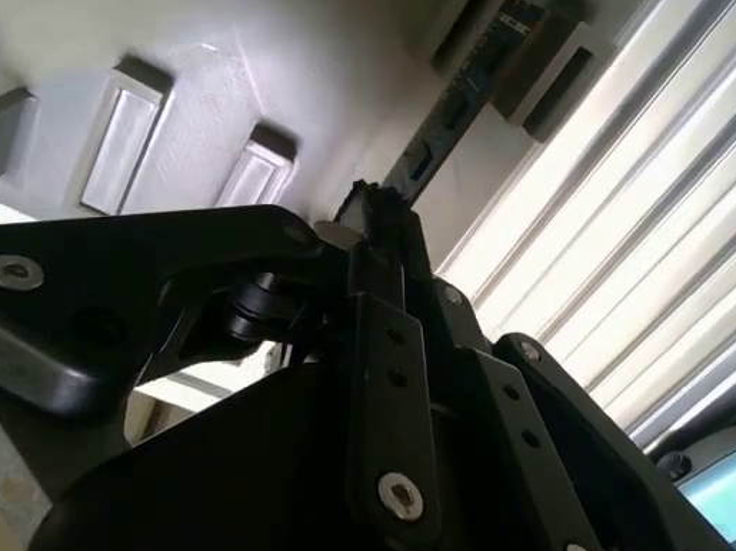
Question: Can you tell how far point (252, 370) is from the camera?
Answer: 0.266 meters

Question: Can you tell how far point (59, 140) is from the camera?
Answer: 0.192 meters

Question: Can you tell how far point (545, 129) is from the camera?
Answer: 0.176 meters

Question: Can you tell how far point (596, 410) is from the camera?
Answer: 0.105 meters

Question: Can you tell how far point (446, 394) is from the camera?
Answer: 0.099 meters

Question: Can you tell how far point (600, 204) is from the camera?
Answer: 0.225 meters

